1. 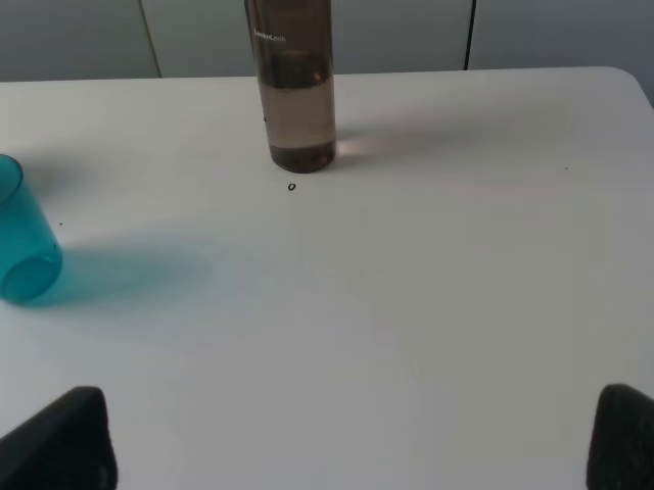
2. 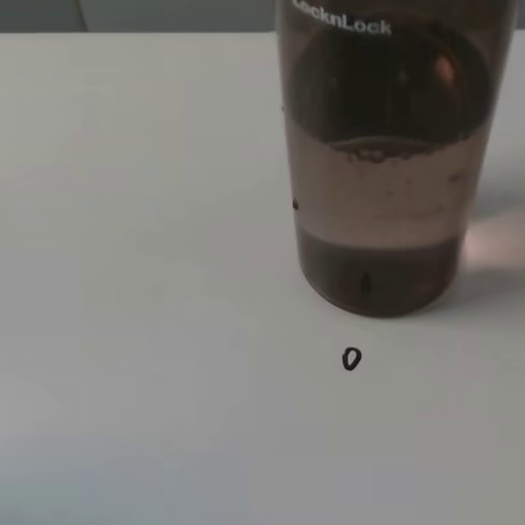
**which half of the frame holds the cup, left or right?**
Right.

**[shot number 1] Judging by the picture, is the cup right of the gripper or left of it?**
Left.

